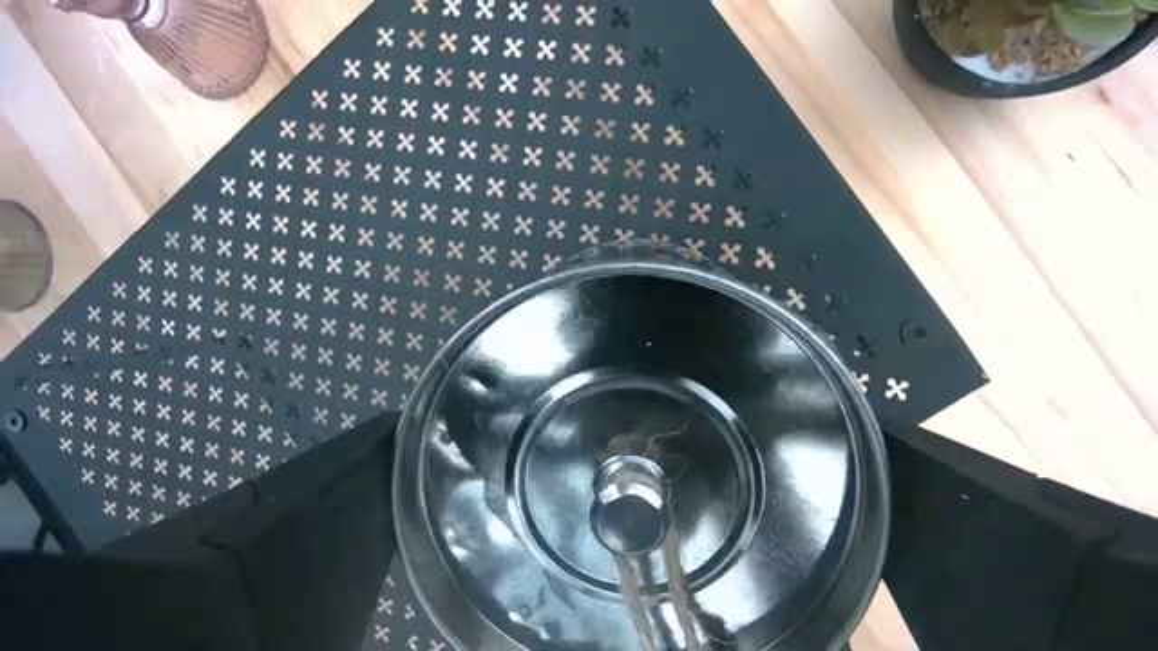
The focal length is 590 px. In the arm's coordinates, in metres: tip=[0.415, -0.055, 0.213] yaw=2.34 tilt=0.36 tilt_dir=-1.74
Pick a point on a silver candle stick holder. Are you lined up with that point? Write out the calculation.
Silver candle stick holder: pixel (643, 474)
Where the gripper would land: (630, 427)
Error right in the picture ≈ 0.004 m
Error up in the picture ≈ -0.002 m
Picture right, in the arm's axes = (cos(yaw), sin(yaw)) = (cos(2.34), sin(2.34)) = (-0.696, 0.718)
Picture up, in the arm's axes = (-sin(yaw), cos(yaw)) = (-0.718, -0.696)
Move = error right × picture right + error up × picture up = 0.004 × (-0.696, 0.718) + (-0.002) × (-0.718, -0.696) = (-0.001, 0.004) m
New position = tip + move = (0.415, -0.055) + (-0.001, 0.004) = (0.414, -0.051) m
Length of the move = √((-0.001)² + 0.004²) = 0.004 m
Lined up (within 0.02 m)? 0.004 < 0.02, so yes
